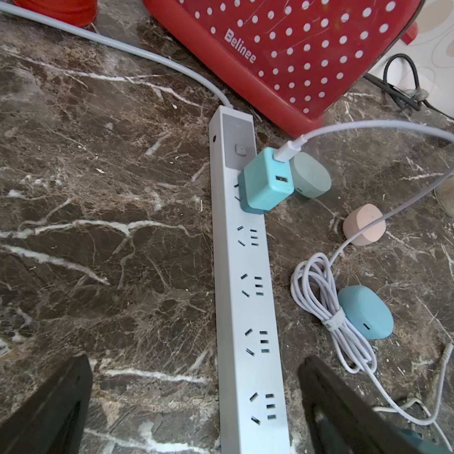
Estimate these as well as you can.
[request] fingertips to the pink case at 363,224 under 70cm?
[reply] yes
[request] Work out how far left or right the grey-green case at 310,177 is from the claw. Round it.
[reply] right: 14cm
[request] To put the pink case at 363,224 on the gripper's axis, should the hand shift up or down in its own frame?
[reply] down
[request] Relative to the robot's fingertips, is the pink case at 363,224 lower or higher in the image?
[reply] higher
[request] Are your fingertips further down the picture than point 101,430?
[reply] no
